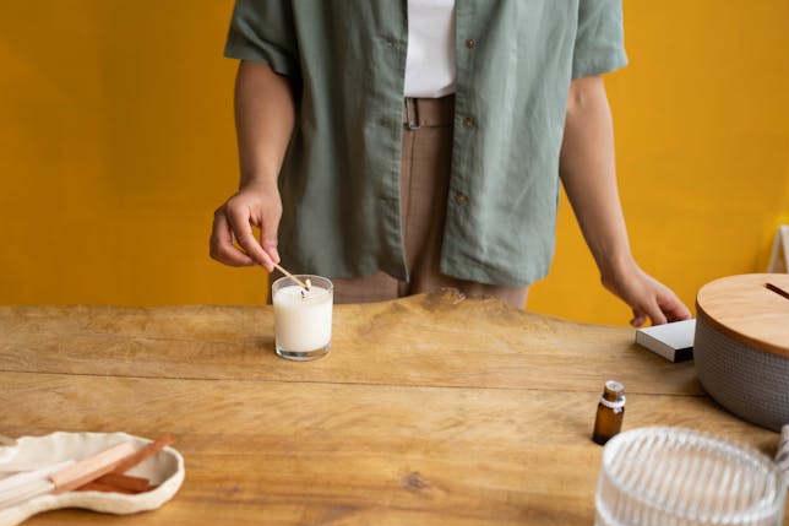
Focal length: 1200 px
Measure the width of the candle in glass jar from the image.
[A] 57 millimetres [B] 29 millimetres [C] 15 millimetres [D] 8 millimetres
A
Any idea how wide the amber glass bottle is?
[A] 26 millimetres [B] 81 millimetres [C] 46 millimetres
A
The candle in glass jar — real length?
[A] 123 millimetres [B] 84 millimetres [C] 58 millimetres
B
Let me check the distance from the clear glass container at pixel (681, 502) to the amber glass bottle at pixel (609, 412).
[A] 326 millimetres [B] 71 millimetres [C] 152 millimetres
C
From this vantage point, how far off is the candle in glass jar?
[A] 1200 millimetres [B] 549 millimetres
A
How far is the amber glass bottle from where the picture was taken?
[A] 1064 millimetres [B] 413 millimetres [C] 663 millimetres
A
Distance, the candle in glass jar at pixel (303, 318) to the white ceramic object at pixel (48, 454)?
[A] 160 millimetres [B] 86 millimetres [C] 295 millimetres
C
